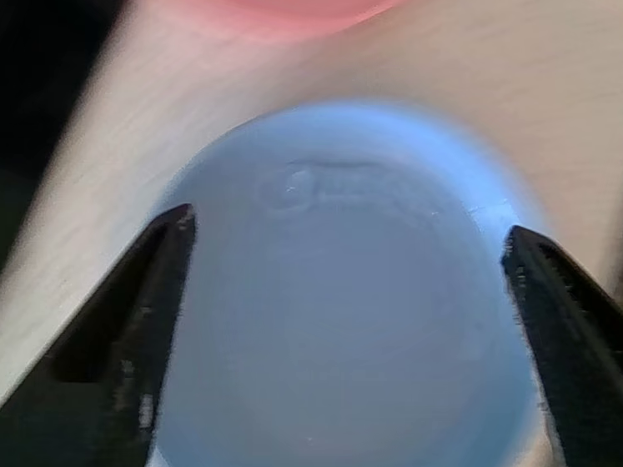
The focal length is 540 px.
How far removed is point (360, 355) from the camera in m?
0.269

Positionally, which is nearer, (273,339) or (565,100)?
(273,339)

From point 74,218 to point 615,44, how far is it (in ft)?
1.058

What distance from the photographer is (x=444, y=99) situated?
29.4cm

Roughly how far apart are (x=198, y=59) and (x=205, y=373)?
14.3 centimetres

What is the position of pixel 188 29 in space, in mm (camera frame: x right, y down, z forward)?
(-57, -94, 251)

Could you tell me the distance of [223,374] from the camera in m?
0.243

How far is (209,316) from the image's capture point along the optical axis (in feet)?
0.792

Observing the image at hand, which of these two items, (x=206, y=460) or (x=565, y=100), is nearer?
(x=206, y=460)

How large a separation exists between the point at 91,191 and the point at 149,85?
54 mm

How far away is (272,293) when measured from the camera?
0.256 meters

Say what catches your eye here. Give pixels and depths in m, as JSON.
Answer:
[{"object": "blue plate", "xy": [341, 346], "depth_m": 0.266}]

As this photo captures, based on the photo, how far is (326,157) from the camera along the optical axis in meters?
0.262

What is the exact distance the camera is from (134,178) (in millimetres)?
242

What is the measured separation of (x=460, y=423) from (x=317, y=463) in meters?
0.076

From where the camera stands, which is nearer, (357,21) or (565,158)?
(357,21)

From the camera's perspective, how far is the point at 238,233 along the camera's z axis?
248 mm

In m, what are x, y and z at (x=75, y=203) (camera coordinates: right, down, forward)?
(-0.103, -0.013, 0.234)
